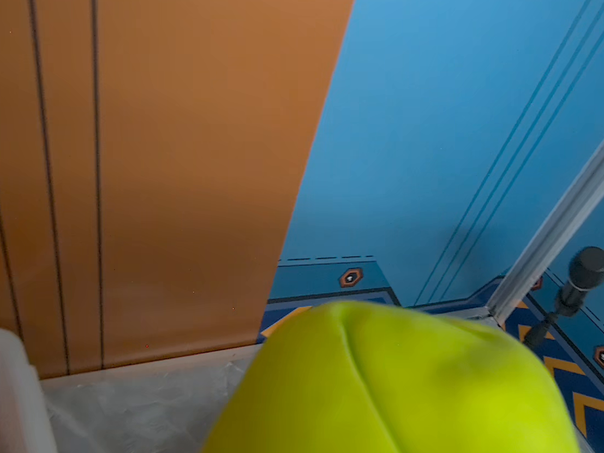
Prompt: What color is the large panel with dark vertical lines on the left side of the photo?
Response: Orange-brown

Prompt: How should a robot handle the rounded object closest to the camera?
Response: Grip it gently, since it may be soft and could be squashed.

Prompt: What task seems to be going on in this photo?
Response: The exact task isn't clear, but a smooth yellow-green object is right in front of the camera.

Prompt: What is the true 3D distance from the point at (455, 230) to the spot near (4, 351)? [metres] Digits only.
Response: 0.606

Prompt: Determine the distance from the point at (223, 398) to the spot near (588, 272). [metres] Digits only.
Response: 0.511

